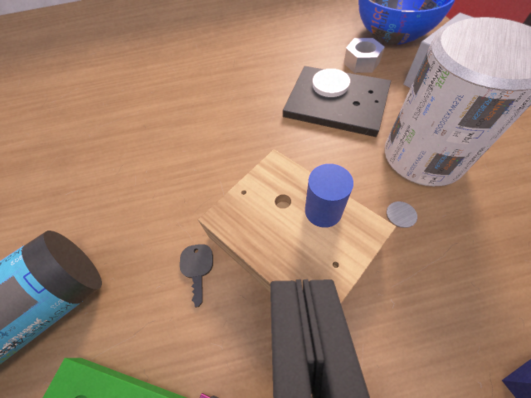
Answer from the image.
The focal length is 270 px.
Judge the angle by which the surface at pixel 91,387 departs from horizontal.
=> 0 degrees
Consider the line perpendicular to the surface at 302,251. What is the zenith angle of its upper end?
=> 0 degrees
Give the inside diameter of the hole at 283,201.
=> 13 millimetres
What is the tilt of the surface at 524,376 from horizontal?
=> 90 degrees
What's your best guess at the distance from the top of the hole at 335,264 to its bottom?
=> 7 millimetres
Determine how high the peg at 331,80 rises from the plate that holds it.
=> 6 millimetres
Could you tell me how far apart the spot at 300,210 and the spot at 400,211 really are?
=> 95 millimetres
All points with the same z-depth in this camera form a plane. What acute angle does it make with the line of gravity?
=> 59 degrees
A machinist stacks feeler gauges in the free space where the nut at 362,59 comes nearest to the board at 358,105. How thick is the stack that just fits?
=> 16 millimetres
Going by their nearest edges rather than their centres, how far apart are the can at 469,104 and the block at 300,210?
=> 68 millimetres
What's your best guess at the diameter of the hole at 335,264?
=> 4 millimetres
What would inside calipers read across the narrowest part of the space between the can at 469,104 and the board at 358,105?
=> 10 millimetres
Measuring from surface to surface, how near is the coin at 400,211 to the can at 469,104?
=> 23 millimetres
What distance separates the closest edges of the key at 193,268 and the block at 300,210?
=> 6 millimetres
